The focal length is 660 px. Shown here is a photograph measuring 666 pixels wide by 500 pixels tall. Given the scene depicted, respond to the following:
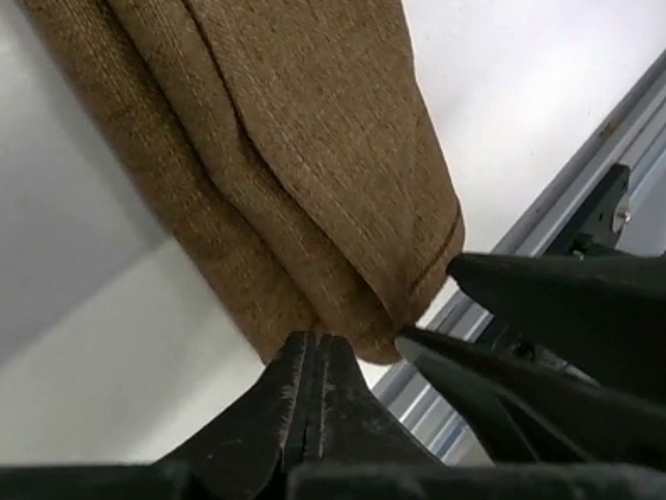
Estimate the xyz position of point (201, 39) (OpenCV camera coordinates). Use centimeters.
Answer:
(-2.7, -4.3, 13.8)

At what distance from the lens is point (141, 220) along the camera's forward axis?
0.163 metres

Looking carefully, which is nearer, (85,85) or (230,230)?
(85,85)

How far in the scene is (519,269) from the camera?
17.4 centimetres

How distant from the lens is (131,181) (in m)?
0.158

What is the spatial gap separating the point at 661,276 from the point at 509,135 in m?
0.175

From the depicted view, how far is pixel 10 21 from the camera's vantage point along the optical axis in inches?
4.95

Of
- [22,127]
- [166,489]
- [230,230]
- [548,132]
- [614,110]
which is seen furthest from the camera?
[614,110]

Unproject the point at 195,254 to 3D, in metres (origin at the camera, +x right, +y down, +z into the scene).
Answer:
(-0.035, 0.001, 0.171)

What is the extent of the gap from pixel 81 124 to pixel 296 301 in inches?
3.11

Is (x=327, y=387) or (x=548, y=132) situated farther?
(x=548, y=132)

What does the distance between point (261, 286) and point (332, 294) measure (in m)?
0.020

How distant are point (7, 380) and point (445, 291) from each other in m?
0.201

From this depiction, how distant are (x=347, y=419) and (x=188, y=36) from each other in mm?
84

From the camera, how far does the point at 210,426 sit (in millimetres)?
91

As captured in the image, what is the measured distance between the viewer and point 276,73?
0.158 metres

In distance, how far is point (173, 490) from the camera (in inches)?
1.50

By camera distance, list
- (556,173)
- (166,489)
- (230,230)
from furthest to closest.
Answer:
(556,173)
(230,230)
(166,489)

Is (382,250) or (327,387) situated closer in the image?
(327,387)

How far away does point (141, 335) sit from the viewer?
6.84 inches

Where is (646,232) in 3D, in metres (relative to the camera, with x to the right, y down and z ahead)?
(0.286, -0.016, 0.596)

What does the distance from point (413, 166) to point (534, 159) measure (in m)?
0.169

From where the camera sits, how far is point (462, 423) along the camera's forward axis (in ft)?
1.151
